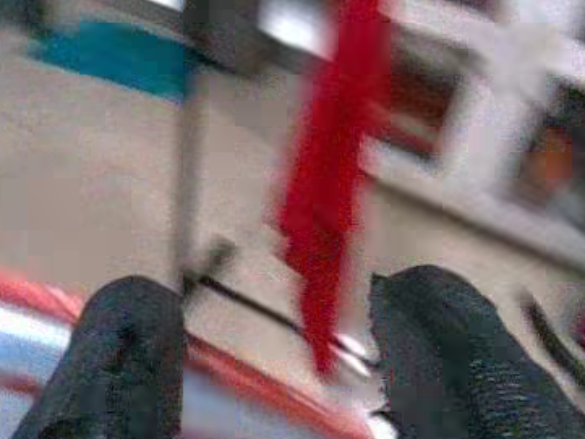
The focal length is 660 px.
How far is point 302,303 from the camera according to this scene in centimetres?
91.7

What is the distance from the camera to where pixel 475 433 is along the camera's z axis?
0.215ft

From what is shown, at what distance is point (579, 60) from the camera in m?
1.17

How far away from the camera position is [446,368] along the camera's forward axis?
0.07 m

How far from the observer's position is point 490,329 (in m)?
0.08

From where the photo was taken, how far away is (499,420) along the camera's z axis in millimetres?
65

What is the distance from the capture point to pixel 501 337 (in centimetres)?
7.6
